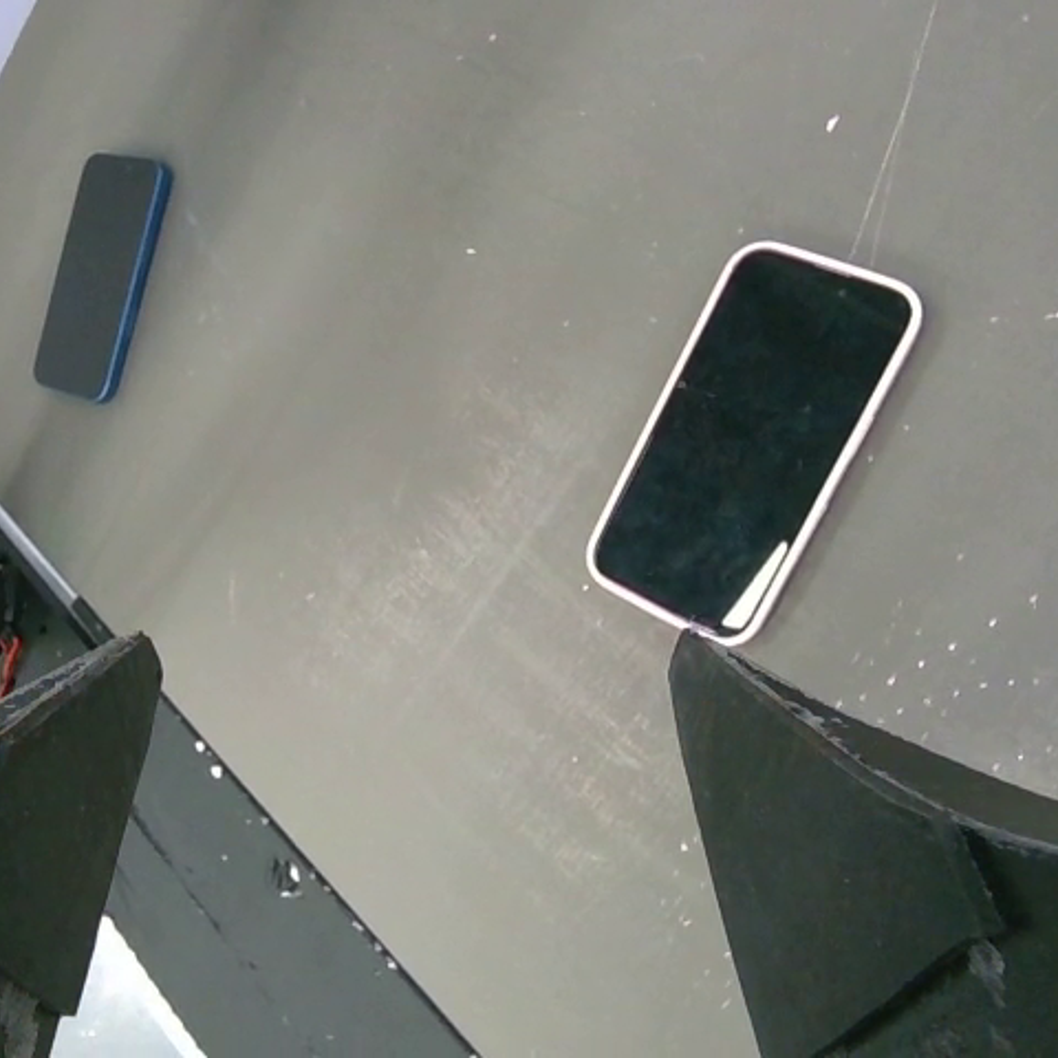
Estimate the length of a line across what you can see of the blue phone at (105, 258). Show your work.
Physical span: about 14.6 cm
Edge pixels: (71, 393), (132, 156)
Span in pixels = sqrt((132 - 71)^2 + (393 - 156)^2) = 245 px
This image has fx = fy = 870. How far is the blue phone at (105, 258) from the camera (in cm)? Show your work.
Depth = focal length * physical span / span in pixels = 870 * 14.6 / 245 = 51.8 cm
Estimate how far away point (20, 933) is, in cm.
9.9
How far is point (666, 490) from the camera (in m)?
0.35
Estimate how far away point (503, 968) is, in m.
0.37
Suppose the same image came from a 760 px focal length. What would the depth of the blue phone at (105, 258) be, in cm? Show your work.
Depth = focal length * physical span / span in pixels = 760 * 14.6 / 245 = 45.3 cm
